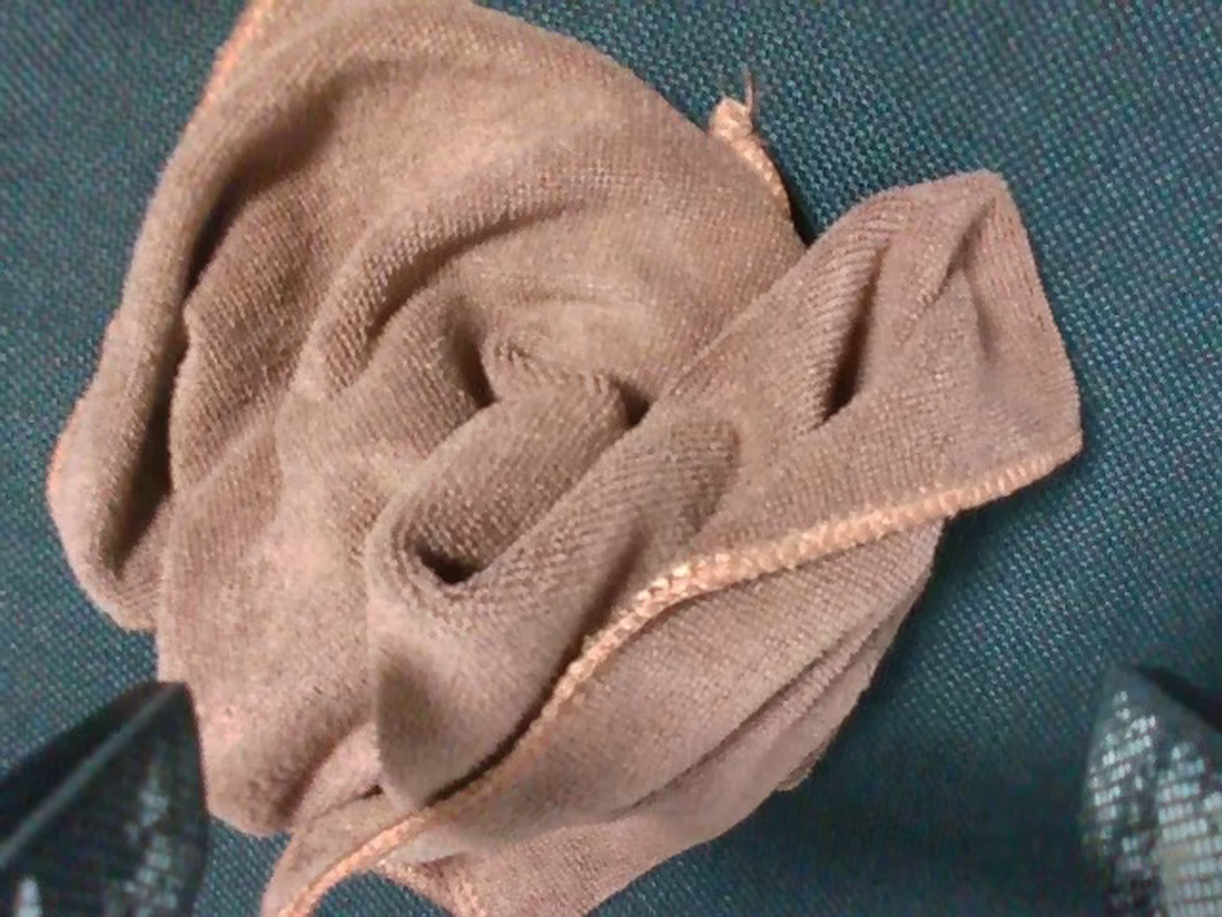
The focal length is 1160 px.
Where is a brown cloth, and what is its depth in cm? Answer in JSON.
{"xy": [520, 488], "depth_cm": 15.6}
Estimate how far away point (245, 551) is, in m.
0.193
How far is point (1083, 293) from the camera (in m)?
0.209
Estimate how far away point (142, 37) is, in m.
0.199
